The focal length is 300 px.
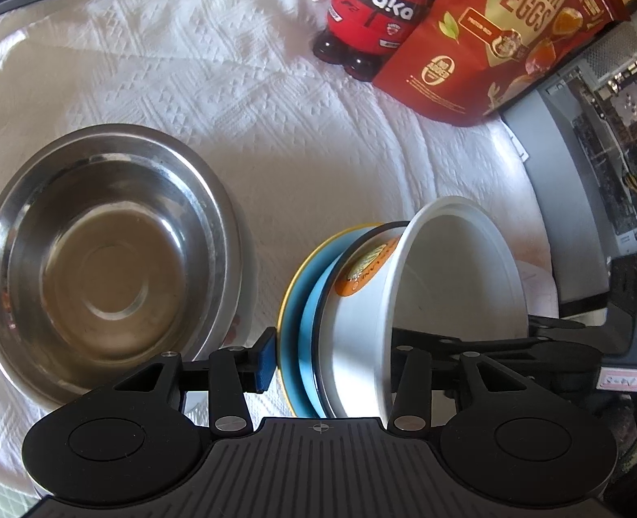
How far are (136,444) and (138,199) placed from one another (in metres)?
0.180

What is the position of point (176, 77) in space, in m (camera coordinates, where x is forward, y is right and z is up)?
(0.234, -0.139, 0.177)

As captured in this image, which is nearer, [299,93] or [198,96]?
[198,96]

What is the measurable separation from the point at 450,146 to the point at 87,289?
1.379 feet

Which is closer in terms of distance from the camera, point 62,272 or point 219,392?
point 219,392

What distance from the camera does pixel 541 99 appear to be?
331 millimetres

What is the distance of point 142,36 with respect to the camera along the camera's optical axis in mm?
212

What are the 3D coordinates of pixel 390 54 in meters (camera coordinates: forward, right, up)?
(0.287, 0.082, 0.237)

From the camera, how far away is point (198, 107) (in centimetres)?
23.7

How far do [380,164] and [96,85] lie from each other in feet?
0.996

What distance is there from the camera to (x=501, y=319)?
0.527ft

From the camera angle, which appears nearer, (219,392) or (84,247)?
(219,392)

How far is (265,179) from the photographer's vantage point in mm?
244

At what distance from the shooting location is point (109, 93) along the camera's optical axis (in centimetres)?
20.4

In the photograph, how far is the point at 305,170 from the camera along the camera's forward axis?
0.857 ft

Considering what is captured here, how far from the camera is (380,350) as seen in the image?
0.284 feet

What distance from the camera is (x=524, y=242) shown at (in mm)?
344

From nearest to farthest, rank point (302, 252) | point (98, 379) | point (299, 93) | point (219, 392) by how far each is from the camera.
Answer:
point (219, 392) < point (98, 379) < point (302, 252) < point (299, 93)

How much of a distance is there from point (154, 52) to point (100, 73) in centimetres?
6.2

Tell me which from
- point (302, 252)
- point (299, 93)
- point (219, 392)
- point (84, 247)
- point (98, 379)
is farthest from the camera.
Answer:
point (299, 93)

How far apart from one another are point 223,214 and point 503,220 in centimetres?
36.6

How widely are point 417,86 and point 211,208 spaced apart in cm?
29.8

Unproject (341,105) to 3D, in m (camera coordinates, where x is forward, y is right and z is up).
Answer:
(0.297, 0.024, 0.165)
